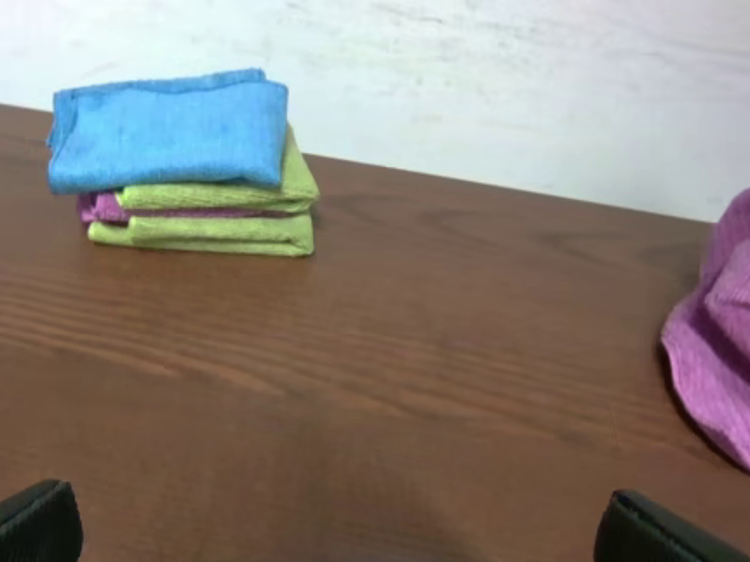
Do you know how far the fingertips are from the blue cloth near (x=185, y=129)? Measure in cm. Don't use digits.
thirty-seven centimetres
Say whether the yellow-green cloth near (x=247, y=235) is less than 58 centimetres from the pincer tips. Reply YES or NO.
YES
